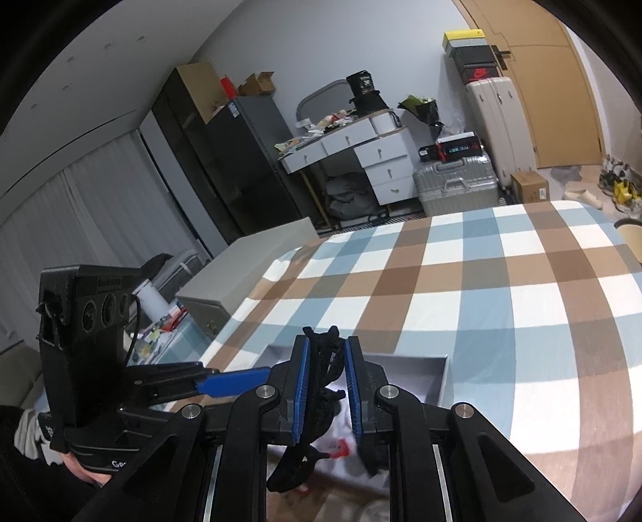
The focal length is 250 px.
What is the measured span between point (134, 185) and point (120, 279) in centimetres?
360.1

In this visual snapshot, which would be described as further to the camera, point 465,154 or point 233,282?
point 465,154

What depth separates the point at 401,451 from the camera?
0.051 m

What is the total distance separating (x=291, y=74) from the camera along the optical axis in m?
1.606

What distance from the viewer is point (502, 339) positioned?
18.7cm

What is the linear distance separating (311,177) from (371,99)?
86.6cm

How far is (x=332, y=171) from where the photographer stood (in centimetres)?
207.6

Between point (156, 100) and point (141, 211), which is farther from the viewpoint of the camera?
point (141, 211)

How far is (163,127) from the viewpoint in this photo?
2.002 m

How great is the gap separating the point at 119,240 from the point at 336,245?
3.303 m

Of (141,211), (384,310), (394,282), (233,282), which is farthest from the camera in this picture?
(141,211)

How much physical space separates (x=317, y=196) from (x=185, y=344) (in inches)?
64.00

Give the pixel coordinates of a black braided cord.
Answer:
(317,395)

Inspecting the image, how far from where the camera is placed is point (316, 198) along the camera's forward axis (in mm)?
2019

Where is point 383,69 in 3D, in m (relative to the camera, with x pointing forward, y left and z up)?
(1.328, -0.418, 1.573)

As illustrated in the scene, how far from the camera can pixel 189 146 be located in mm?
2067

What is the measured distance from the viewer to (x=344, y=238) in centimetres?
55.8

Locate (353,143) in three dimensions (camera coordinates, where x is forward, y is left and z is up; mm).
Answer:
(1433, -166, 884)
